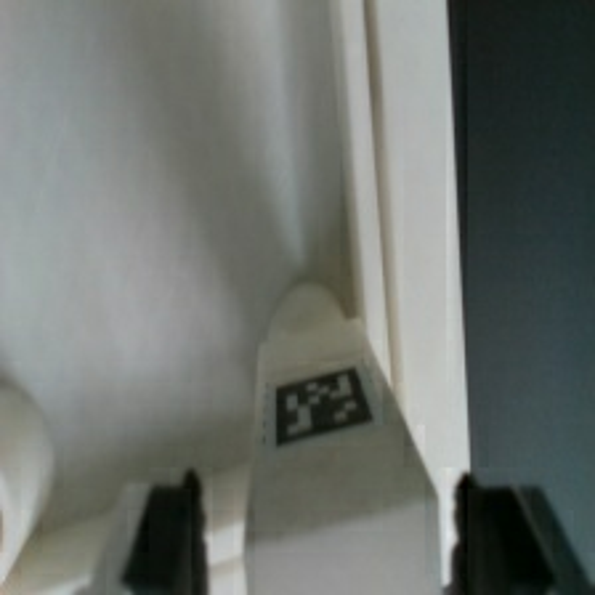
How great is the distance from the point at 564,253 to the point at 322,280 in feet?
0.314

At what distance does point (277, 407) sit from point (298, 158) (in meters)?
0.078

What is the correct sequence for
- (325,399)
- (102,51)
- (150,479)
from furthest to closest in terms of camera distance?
(150,479), (102,51), (325,399)

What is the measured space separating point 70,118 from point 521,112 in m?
0.162

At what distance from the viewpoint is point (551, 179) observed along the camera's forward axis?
0.161 meters

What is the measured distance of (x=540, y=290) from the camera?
0.167 meters

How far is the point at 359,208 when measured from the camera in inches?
5.02

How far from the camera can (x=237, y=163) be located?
151mm

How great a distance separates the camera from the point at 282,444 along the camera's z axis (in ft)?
0.250

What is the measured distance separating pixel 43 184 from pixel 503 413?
181 millimetres

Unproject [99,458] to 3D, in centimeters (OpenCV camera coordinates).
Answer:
(-7.7, 3.6, 16.1)

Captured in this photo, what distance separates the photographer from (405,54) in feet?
0.401

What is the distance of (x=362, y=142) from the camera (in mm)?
125

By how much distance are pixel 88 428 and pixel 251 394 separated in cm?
6.1

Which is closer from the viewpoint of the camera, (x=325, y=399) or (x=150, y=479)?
(x=325, y=399)

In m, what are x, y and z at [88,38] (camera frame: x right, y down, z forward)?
(-0.072, -0.048, 0.142)

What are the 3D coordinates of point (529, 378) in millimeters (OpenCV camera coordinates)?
(93, 20, 171)

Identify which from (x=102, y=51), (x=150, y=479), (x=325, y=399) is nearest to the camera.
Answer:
(x=325, y=399)

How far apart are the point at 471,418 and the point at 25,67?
0.592 ft

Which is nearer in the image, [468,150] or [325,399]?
[325,399]

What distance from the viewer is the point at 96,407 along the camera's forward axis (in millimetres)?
159

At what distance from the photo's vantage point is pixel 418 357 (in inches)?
5.29
